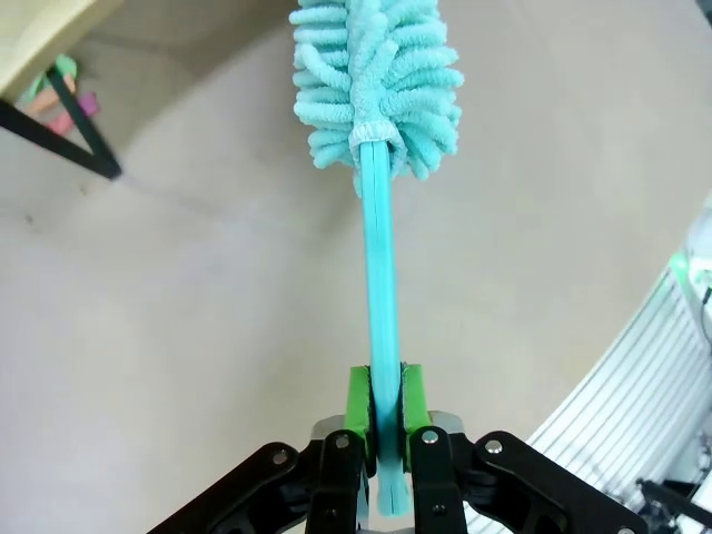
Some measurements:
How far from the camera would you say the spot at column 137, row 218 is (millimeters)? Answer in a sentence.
From where the picture was taken, the spot at column 137, row 218 is about 263 mm away.
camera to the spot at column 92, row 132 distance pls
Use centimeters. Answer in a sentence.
The distance from the camera to the spot at column 92, row 132 is 25.2 cm.
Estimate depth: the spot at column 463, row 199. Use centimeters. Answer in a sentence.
Measured from the camera, the spot at column 463, row 199 is 30.8 cm away.
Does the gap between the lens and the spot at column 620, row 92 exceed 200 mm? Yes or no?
yes
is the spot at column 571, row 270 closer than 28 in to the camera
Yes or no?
yes
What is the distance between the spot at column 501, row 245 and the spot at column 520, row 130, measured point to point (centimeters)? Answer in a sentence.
The 3D distance between the spot at column 501, row 245 and the spot at column 520, row 130 comes to 10.3 cm.
